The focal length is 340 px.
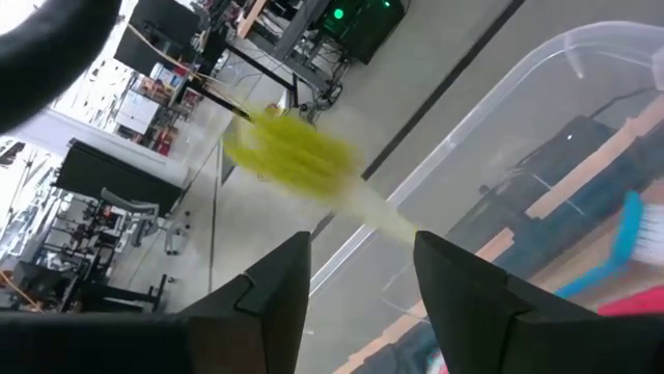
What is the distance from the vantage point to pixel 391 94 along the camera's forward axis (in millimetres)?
2140

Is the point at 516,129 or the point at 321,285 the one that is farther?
the point at 321,285

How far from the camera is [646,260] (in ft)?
0.631

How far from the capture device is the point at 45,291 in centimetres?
343.0

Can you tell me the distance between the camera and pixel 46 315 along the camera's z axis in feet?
0.118

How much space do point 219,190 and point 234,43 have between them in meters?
1.805

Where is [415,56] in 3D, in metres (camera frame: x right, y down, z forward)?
(0.507, -0.833, 2.093)

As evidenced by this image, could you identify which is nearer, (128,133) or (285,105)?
(285,105)

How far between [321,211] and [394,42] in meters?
1.300

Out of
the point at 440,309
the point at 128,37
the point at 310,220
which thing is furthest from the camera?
the point at 128,37

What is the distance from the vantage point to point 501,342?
0.061m

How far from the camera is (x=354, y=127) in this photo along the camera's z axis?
2337 mm

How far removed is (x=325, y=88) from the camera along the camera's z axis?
2898mm

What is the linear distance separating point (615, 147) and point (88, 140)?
5453 millimetres

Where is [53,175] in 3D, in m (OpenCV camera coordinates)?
(-3.606, -0.194, 4.264)

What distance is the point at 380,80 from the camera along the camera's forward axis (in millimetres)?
2306

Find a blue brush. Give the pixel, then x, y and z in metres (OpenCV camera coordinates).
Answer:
[628, 231], at (0.177, 0.025, 0.201)

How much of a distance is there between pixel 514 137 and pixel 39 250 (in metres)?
5.559
